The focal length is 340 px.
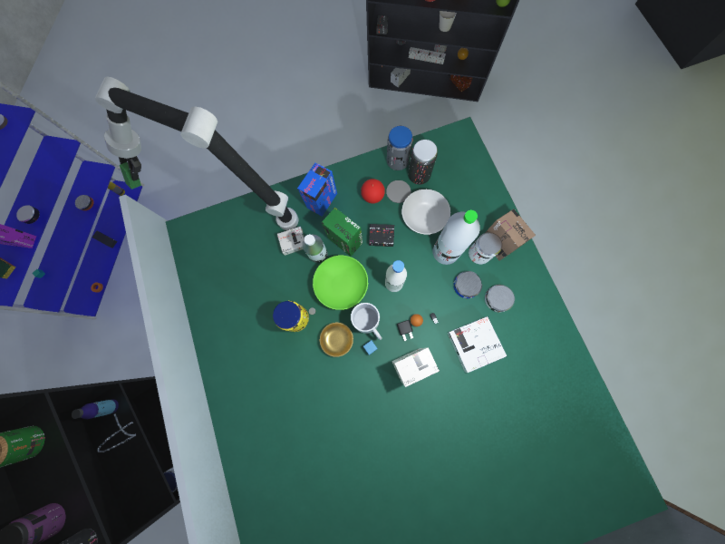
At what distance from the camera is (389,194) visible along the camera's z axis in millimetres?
1181

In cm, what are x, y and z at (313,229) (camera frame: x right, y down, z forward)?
(-17.0, -14.5, 116.8)

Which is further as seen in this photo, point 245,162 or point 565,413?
point 565,413

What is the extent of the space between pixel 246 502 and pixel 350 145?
1.939 m

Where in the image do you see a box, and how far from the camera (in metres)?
[343,231], 1.002 metres

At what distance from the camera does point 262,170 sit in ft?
7.160

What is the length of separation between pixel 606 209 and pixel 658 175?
15.96 inches

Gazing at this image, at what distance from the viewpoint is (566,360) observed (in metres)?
1.038

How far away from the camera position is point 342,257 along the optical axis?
3.594ft

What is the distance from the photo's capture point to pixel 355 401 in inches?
40.79

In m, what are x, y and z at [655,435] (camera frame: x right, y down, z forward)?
(1.511, 0.843, 1.744)

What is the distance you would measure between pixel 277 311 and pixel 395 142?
0.634m

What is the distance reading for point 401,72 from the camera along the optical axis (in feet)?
7.209

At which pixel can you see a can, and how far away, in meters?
[499, 298], 1.053 meters

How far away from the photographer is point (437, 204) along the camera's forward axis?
1.153 meters

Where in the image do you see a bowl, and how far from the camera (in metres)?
(340, 282), 1.118 metres

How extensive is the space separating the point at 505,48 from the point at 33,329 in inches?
137.20

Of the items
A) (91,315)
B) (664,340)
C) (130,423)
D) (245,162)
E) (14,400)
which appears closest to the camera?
(245,162)

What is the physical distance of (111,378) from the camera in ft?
6.308

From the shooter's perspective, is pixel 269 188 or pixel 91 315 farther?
pixel 91 315
